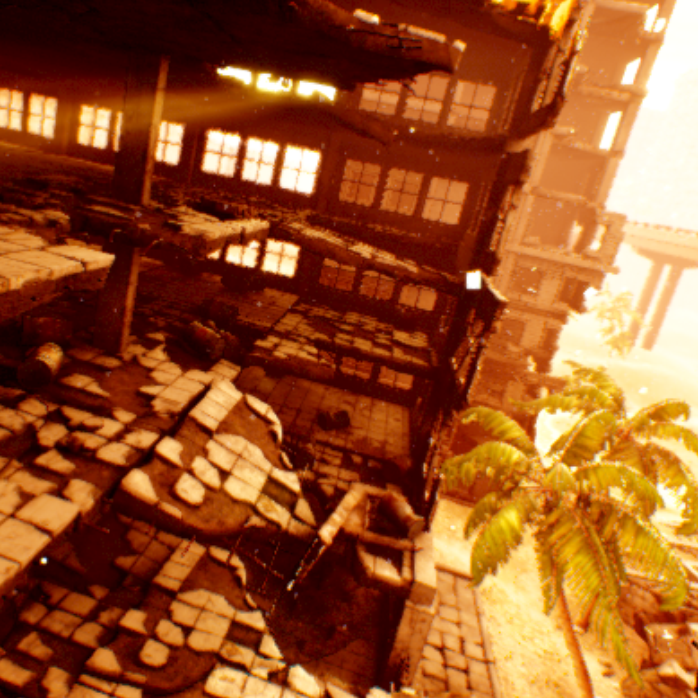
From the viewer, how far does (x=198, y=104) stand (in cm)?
1848

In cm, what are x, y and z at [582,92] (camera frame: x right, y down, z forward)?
(1217, -1378, 3202)

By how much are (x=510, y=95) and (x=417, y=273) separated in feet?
22.4

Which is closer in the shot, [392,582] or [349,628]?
[392,582]

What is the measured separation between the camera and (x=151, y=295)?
1579cm

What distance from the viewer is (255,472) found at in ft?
29.7

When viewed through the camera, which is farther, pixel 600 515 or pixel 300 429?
pixel 600 515

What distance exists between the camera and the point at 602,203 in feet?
119

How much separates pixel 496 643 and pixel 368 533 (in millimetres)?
16350

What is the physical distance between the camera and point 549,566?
1977 cm

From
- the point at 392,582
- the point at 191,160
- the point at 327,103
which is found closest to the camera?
the point at 392,582

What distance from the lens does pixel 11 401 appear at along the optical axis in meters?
8.36

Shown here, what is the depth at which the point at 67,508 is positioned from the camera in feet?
20.8

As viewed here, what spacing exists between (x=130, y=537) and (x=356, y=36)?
1006 centimetres

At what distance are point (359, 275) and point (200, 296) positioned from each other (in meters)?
5.95

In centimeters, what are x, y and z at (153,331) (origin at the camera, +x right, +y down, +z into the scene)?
(-463, -43, 1295)

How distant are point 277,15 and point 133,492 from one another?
583 cm

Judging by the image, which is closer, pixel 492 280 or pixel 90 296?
pixel 90 296

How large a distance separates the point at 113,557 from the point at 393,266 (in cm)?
860

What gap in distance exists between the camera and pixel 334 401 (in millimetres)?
19942

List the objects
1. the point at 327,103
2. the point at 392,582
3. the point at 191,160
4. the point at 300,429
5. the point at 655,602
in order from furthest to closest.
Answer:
the point at 655,602 → the point at 191,160 → the point at 300,429 → the point at 327,103 → the point at 392,582

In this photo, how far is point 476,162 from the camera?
18832 mm

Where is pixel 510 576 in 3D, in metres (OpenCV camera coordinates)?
(7.81, 11.35, 31.06)
